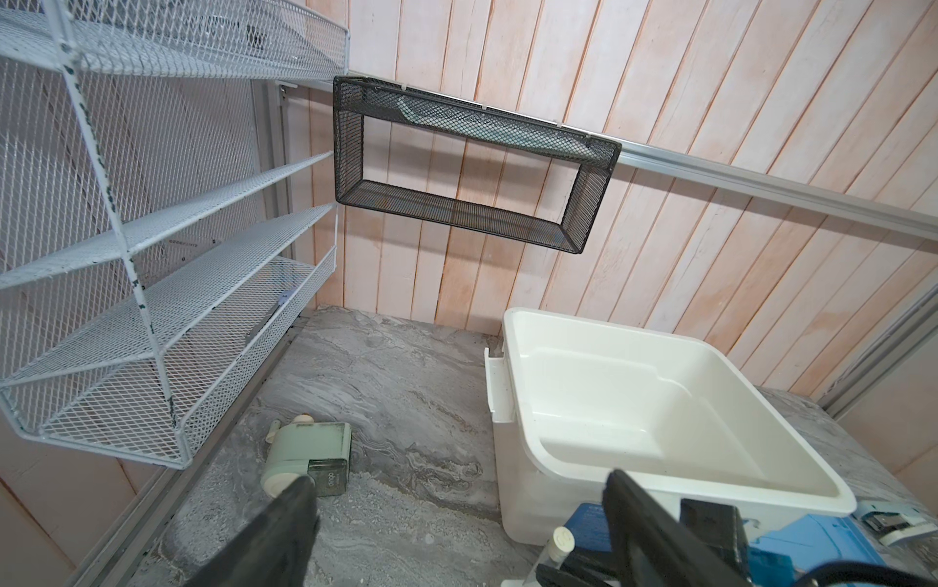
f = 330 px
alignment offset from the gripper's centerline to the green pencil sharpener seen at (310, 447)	16.3cm left / 21.2cm down.
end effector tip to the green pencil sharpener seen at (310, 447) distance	33.5cm.
